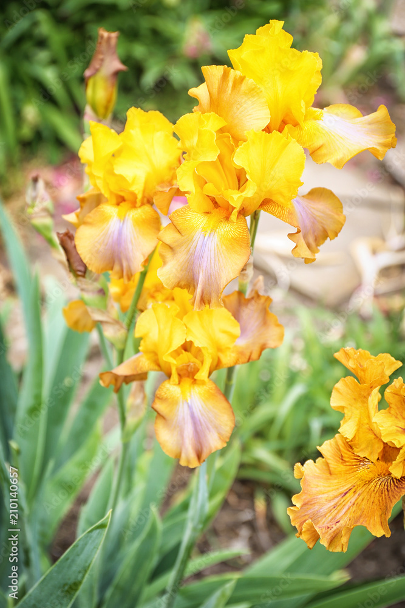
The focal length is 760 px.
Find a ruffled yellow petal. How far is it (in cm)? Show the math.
Location: (344, 134)
Edges: (289, 134), (394, 132)
Size in the image = √((394 - 289)² + (134 - 132)²) = 105 px
True size ≈ 6.2 cm
Distance = focal length · true size / size in the image = 760 · 6.2 / 105 = 44.9 cm
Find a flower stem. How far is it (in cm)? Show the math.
Location: (120, 393)
Edges: (113, 515), (151, 254)
Size in the image = √((151 - 113)² + (515 - 254)²) = 264 px
True size ≈ 18.3 cm
Distance = focal length · true size / size in the image = 760 · 18.3 / 264 = 52.7 cm
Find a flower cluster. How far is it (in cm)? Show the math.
Location: (209, 224)
Edges: (158, 437), (282, 24)
Size in the image = √((282 - 158)² + (437 - 24)²) = 431 px
True size ≈ 25.9 cm
Distance = focal length · true size / size in the image = 760 · 25.9 / 431 = 45.7 cm
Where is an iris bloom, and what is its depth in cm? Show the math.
Location: (258, 162)
Edges: (193, 300), (314, 55)
Size in the image = √((314 - 193)² + (300 - 55)²) = 273 px
True size ≈ 15.6 cm
Distance = focal length · true size / size in the image = 760 · 15.6 / 273 = 43.4 cm
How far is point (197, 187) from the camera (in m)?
0.439
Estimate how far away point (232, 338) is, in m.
0.469
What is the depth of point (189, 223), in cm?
43.8
